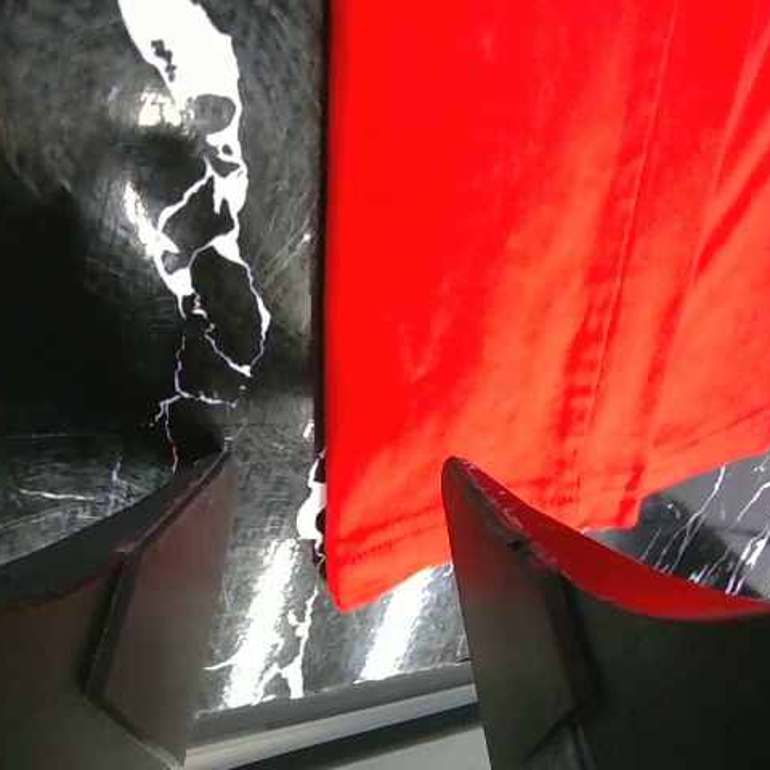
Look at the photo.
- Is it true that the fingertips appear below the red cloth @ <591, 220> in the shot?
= yes
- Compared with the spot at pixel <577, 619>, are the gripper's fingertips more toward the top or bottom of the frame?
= top
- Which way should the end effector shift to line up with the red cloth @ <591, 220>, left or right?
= right
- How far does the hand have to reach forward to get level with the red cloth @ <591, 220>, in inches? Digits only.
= 2.4
